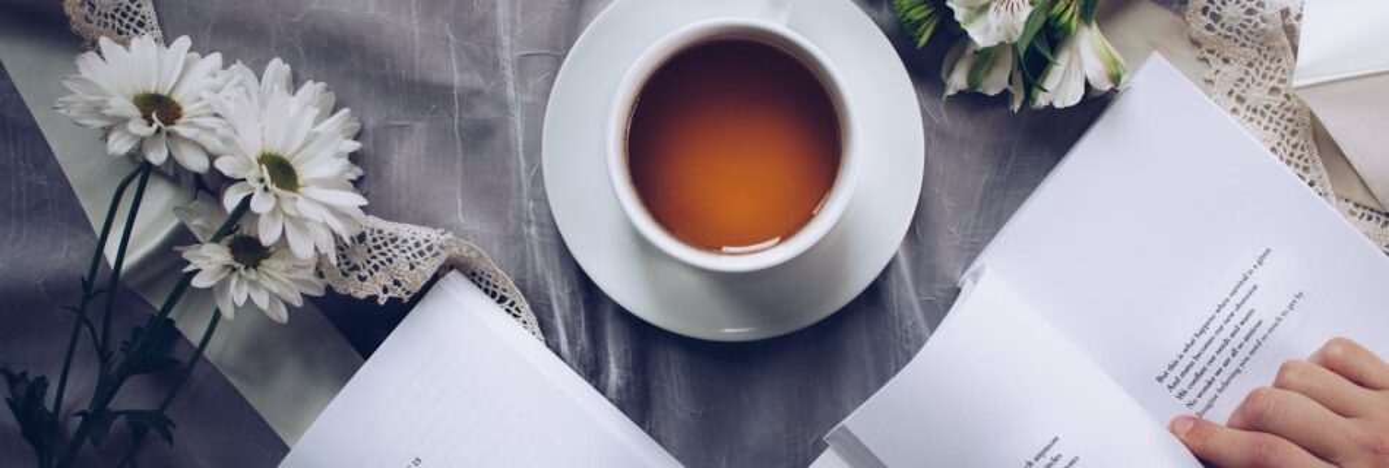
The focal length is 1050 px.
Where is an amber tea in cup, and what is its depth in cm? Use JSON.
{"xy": [733, 145], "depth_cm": 38.8}
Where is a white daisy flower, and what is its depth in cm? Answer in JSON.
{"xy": [290, 160], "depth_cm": 36.2}
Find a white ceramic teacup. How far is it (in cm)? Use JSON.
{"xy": [750, 32], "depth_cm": 35.3}
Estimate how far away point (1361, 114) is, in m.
0.39
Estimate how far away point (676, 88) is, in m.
0.38
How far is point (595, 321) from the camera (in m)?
0.41
